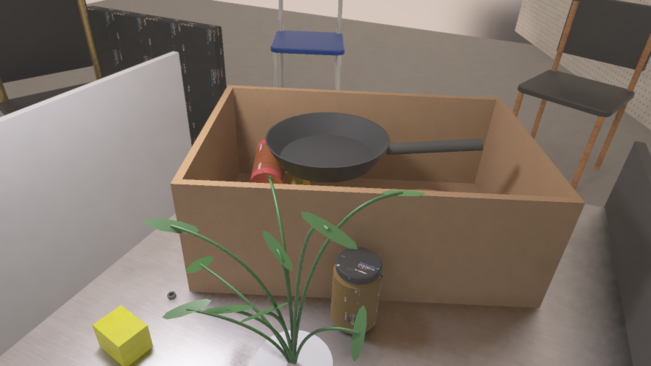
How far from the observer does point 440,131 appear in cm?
101.2

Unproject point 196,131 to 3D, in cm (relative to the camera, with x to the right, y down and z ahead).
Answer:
(-66.8, -26.5, 230.8)

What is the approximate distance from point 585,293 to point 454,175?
1.261 feet

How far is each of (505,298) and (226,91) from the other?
2.217 feet

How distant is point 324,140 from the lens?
0.94 metres

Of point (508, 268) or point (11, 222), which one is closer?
point (508, 268)

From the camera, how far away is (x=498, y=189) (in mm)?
937

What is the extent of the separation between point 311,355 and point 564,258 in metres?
0.58

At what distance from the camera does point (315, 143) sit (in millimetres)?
927

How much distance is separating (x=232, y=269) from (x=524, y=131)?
0.59m

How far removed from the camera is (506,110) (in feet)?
3.03

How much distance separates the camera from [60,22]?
1.84m

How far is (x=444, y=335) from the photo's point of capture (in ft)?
2.31

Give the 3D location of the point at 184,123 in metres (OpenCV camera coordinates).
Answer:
(-0.448, -0.189, 1.418)

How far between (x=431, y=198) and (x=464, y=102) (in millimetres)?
412

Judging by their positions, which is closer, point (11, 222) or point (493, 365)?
point (493, 365)

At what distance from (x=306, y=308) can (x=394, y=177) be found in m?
0.45

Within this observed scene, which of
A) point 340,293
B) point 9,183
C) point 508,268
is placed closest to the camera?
point 340,293

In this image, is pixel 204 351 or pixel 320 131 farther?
pixel 320 131

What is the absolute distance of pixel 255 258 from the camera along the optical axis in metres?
0.72

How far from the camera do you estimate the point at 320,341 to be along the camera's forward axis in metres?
0.58

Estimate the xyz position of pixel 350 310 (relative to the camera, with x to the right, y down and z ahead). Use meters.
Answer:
(0.038, 0.191, 0.667)

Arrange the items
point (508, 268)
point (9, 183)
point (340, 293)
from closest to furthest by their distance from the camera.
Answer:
point (340, 293)
point (508, 268)
point (9, 183)
